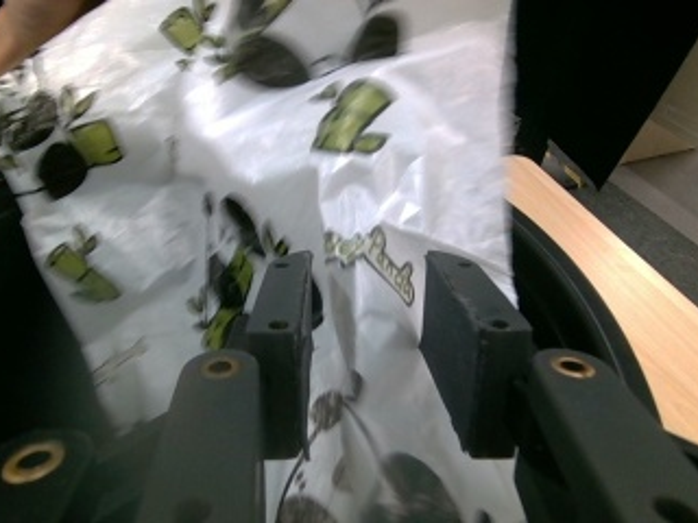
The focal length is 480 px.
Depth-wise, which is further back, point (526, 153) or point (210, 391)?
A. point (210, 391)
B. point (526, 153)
B.
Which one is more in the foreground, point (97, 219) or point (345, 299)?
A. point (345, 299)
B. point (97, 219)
A.
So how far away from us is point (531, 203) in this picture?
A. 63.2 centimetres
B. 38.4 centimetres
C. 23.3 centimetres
A.
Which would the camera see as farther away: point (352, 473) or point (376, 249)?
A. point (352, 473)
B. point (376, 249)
B.
